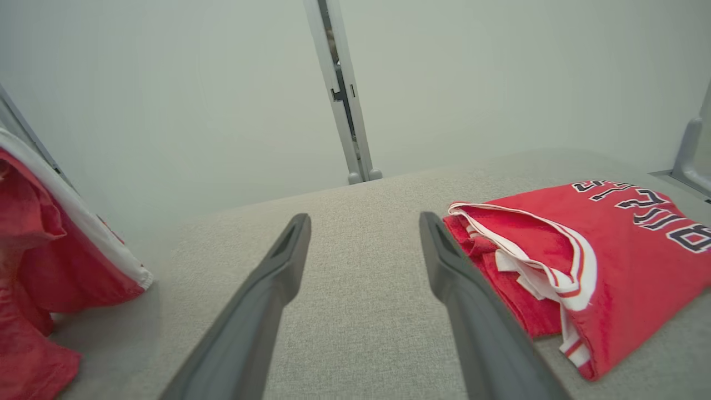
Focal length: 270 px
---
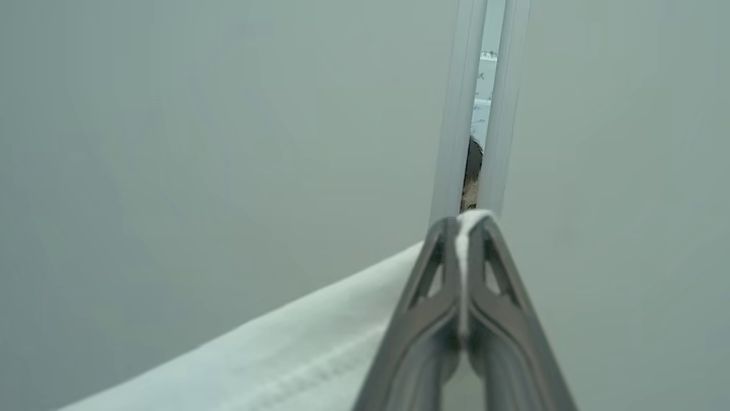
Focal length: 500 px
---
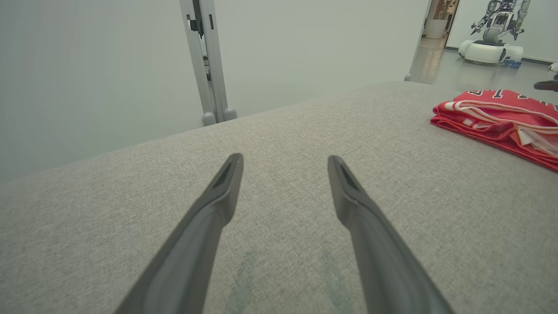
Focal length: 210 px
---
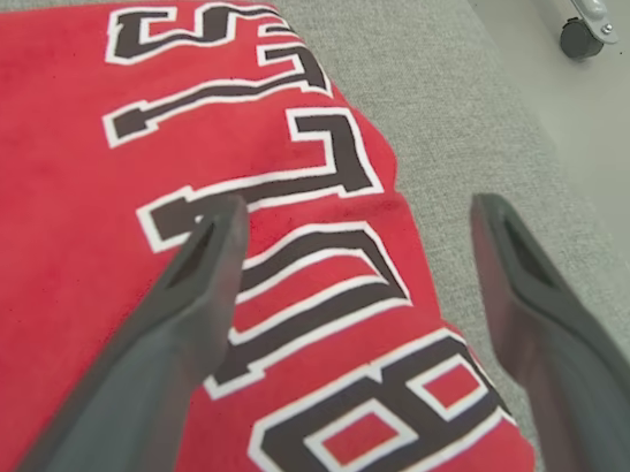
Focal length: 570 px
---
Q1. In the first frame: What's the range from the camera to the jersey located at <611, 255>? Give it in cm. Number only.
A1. 22.1

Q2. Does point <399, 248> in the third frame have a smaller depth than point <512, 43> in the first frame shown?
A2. Yep

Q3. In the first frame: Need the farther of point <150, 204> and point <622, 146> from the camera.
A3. point <150, 204>

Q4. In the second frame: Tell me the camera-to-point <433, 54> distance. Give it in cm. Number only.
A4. 46.9

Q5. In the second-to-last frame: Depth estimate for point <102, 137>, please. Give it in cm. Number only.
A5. 53.2

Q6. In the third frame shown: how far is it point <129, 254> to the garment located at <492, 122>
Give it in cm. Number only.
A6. 37.9

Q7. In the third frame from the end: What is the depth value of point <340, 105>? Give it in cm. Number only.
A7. 49.7

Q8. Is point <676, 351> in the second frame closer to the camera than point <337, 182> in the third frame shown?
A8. Nope

